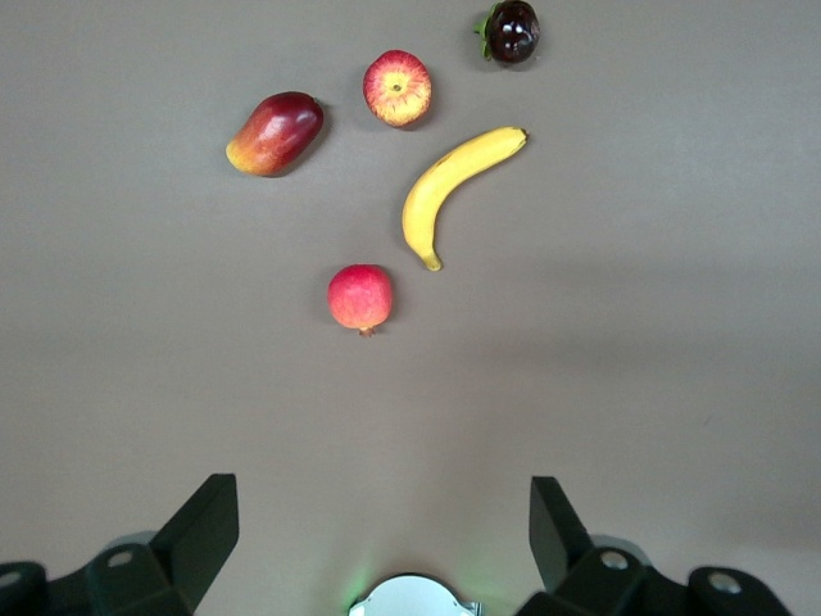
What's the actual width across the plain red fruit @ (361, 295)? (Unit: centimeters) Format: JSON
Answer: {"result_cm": 7.5}
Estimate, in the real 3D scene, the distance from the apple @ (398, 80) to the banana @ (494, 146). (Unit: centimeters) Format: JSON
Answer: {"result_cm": 12.6}
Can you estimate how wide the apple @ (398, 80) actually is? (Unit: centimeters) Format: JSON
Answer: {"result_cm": 7.3}
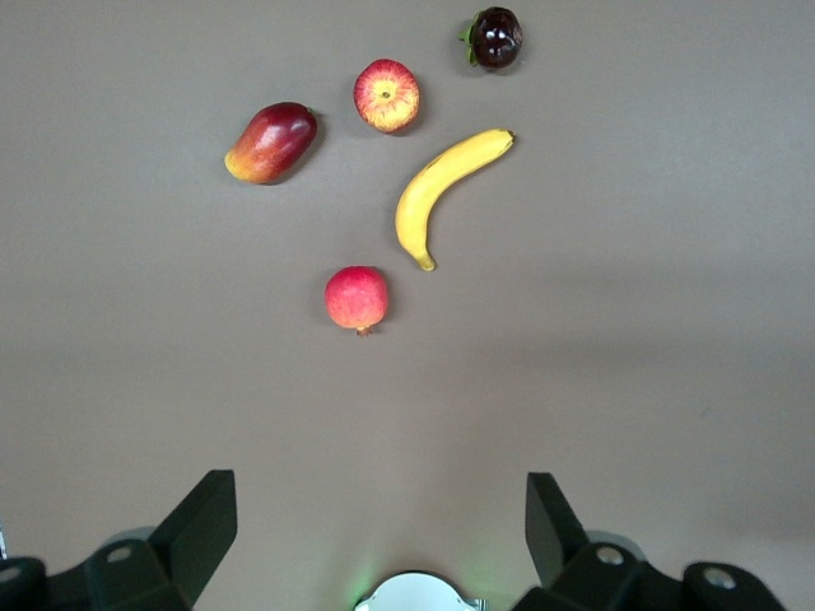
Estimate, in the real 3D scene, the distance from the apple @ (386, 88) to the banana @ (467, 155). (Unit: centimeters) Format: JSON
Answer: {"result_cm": 11.7}
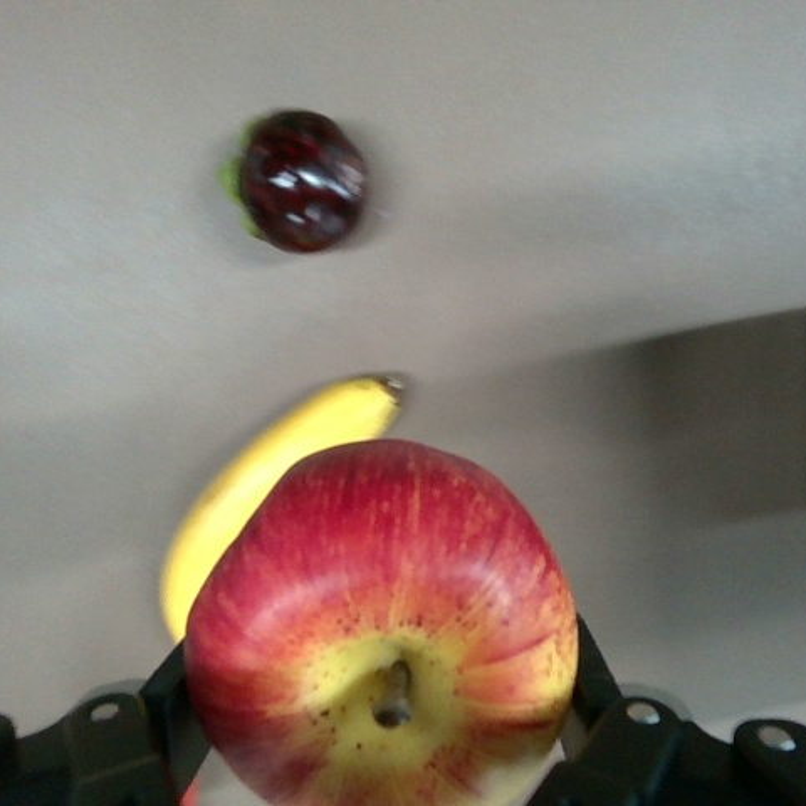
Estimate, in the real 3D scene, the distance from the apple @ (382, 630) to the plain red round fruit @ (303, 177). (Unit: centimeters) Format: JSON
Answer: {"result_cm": 21.2}
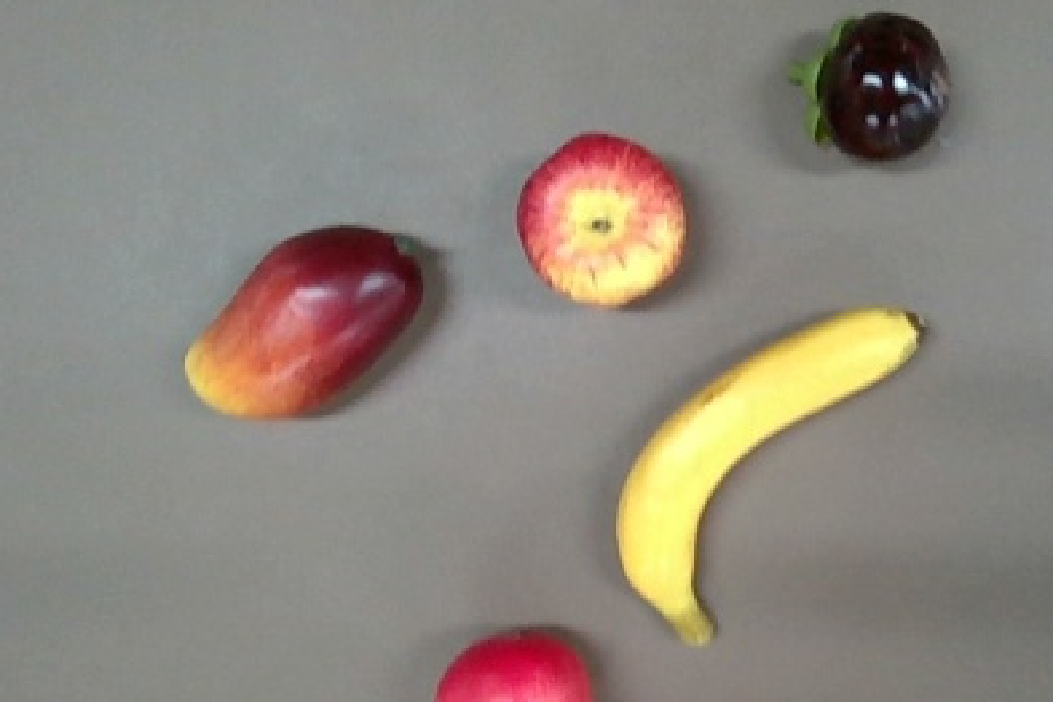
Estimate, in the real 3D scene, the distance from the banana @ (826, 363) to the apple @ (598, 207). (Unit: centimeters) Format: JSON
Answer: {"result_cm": 12.3}
